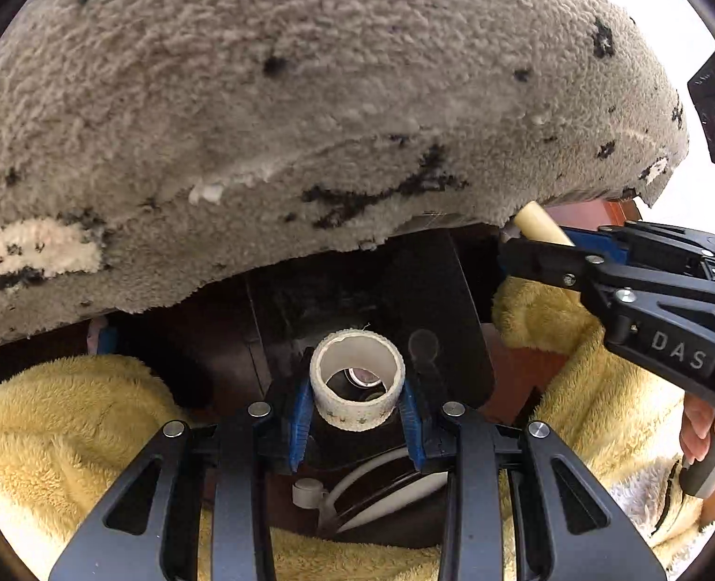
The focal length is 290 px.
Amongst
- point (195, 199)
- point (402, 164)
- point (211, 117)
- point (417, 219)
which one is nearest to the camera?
point (211, 117)

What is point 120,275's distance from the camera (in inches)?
4.53

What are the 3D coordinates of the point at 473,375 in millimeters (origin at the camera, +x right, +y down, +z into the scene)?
(114, 84, 261)

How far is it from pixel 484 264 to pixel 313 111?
1.468 feet

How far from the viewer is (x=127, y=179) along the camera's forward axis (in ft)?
0.228

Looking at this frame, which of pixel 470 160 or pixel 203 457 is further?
pixel 470 160

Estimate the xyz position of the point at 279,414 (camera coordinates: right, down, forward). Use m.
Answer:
(-0.023, 0.037, 0.079)

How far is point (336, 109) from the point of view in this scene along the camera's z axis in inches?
3.25

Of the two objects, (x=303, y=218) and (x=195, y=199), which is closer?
(x=195, y=199)

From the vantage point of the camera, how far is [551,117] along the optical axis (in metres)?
0.106

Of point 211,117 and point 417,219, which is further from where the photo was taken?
point 417,219

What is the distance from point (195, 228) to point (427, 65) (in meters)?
0.115

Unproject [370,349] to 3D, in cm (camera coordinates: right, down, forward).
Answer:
(0.5, 2.3, 11.2)

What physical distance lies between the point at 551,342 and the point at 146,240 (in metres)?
0.414

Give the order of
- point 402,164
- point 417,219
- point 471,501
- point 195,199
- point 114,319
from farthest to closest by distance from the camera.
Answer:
point 114,319 > point 417,219 > point 402,164 > point 195,199 > point 471,501

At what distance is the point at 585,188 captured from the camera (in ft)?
0.708

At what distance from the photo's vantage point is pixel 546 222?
0.377 ft

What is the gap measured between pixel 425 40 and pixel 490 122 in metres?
0.060

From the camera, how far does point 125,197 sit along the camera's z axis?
0.248 feet

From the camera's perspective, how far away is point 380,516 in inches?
9.26

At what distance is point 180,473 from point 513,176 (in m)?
0.215

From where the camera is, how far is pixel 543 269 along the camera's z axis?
0.101 metres
